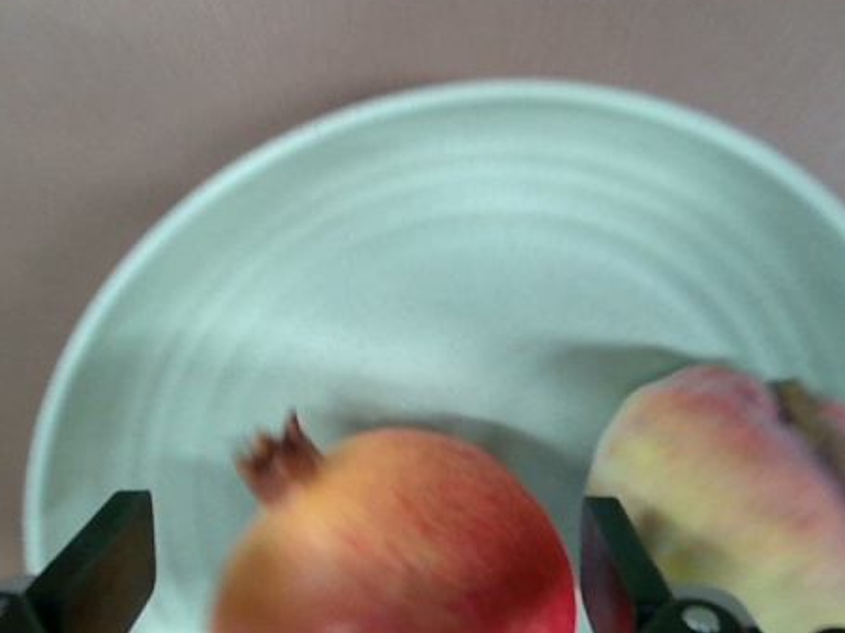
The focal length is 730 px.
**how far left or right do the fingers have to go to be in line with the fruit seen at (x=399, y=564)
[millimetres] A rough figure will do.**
Right: 6 millimeters.

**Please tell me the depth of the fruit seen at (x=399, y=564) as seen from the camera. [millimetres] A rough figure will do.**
~143 millimeters.

